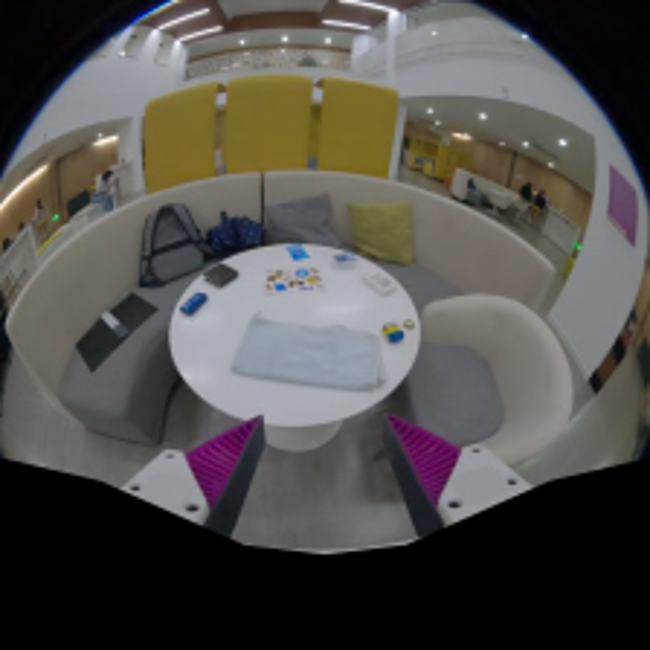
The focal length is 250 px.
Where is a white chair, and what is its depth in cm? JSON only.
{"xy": [500, 355], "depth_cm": 88.3}
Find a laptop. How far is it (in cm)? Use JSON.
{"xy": [111, 338], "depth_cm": 87.9}
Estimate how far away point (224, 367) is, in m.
0.618
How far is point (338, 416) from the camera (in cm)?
55.0
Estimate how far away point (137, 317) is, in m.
1.009
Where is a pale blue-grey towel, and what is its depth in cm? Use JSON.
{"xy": [309, 355], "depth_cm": 65.1}
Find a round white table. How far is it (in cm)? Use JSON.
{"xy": [221, 361], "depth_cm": 63.1}
